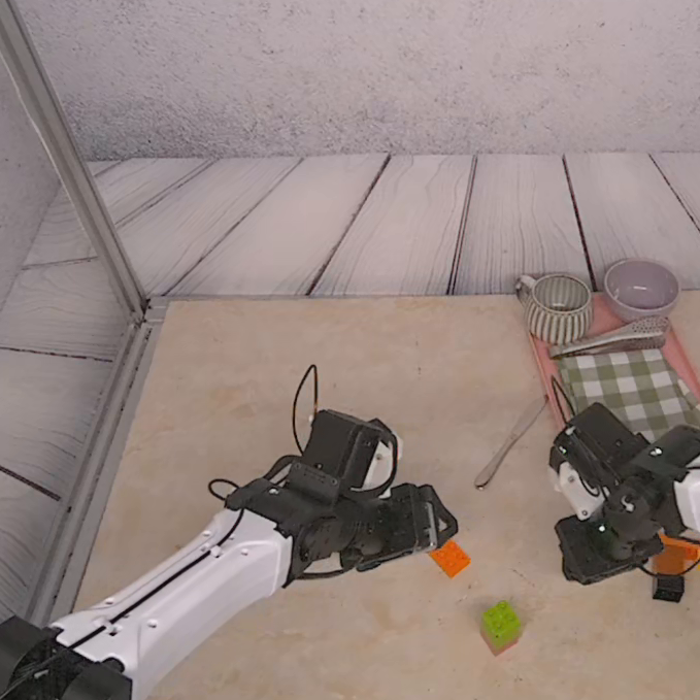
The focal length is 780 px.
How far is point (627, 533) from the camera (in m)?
0.735
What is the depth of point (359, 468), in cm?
70.7
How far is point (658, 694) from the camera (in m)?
0.849
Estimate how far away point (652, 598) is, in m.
0.917
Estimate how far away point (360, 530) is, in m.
0.728
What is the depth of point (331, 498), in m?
0.674
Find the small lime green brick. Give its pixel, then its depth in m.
(501, 624), 0.845 m
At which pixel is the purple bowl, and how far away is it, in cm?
(637, 290), 120.5 cm
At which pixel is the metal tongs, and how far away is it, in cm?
(631, 336), 113.0 cm
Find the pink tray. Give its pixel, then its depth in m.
(605, 326), 1.186 m
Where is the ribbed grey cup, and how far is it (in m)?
(559, 307), 1.129 m
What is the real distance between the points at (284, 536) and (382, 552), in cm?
19.1
